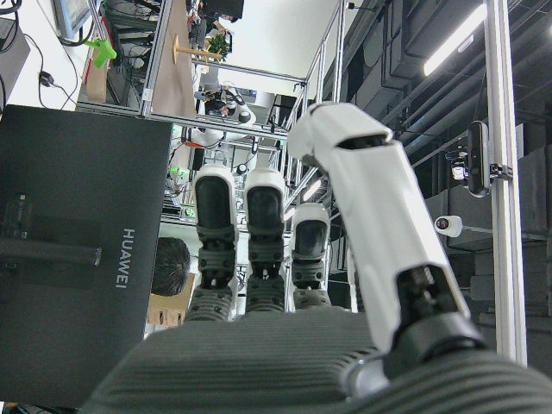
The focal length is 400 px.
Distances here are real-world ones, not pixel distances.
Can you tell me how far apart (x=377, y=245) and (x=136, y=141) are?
733 mm

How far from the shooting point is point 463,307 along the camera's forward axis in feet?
0.336

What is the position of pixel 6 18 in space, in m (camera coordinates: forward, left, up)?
(0.786, 0.537, 0.379)

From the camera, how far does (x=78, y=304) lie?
704 millimetres

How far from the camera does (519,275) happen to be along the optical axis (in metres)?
0.629

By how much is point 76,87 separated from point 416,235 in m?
1.431

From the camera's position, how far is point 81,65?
52.04 inches

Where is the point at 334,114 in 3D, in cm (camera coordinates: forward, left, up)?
(13.3, -1.9, 3.2)

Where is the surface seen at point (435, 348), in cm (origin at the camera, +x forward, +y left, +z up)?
(9.1, -3.6, -3.2)

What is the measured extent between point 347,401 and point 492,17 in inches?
33.24

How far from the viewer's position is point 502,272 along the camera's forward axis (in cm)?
63.7

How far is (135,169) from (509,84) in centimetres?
69.7

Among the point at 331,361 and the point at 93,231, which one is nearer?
the point at 331,361

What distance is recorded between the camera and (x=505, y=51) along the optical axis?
0.726 m

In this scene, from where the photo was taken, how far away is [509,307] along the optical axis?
2.008 feet

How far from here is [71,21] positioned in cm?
113.0

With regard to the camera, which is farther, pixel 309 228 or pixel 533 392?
pixel 309 228

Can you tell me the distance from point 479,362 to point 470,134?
63.8 centimetres

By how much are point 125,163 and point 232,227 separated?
2.046 ft

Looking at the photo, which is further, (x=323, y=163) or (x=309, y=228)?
(x=309, y=228)

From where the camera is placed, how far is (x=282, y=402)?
0.494ft

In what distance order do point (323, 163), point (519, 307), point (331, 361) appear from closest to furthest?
point (323, 163)
point (331, 361)
point (519, 307)

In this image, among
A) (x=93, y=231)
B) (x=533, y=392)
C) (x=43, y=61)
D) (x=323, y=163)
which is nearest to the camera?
(x=533, y=392)
